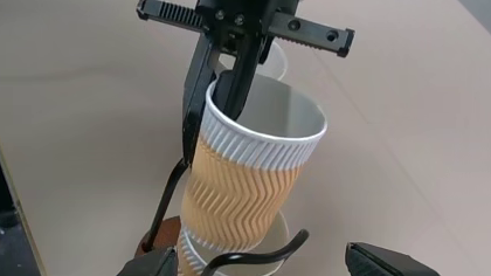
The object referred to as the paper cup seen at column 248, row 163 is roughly 10.3 cm long.
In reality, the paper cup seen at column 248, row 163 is 5.5 cm wide.
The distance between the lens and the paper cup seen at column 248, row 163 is 23.3 cm.
